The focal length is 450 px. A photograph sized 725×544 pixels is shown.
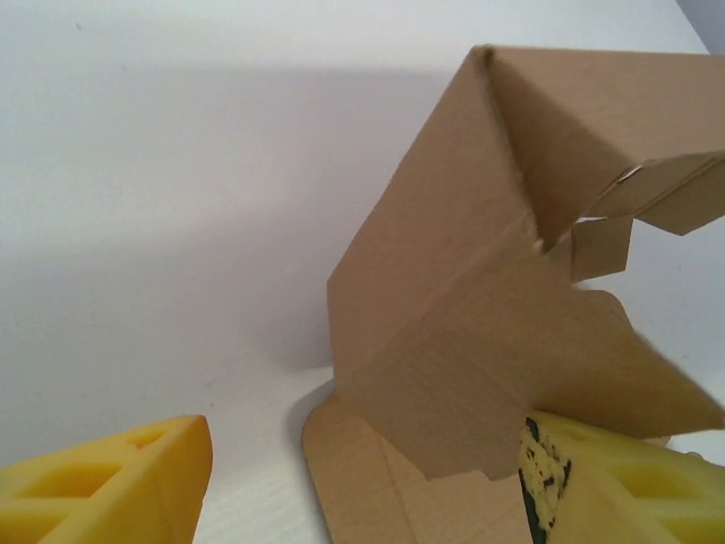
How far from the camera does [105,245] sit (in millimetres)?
157

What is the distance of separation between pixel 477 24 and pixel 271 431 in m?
0.312

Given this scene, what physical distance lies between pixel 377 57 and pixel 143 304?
19.3 centimetres

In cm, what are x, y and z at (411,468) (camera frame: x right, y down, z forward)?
(2.1, 7.8, 17.7)

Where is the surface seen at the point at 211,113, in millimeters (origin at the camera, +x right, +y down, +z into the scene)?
(-65, -70, 195)

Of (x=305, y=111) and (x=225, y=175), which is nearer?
(x=225, y=175)

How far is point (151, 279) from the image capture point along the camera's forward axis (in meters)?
0.159

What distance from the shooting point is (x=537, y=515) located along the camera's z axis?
0.080 meters

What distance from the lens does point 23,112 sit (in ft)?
0.524

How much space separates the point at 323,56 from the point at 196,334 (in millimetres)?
165

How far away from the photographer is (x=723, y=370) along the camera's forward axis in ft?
1.007

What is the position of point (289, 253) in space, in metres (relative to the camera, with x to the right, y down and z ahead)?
(-0.029, -0.008, 0.188)

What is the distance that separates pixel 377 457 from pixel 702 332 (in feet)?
0.908

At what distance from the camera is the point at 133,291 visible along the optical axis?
0.509ft

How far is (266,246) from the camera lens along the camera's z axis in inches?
7.26

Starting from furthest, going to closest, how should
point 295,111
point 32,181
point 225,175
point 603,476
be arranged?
point 295,111, point 225,175, point 32,181, point 603,476

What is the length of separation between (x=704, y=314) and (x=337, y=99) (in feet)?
0.997

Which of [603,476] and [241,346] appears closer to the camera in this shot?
[603,476]

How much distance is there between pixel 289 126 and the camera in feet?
0.695

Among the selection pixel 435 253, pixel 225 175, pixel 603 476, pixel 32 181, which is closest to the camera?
pixel 603 476

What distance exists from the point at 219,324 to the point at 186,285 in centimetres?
1.9

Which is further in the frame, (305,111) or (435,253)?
(305,111)

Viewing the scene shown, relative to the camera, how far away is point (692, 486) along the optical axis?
0.062m
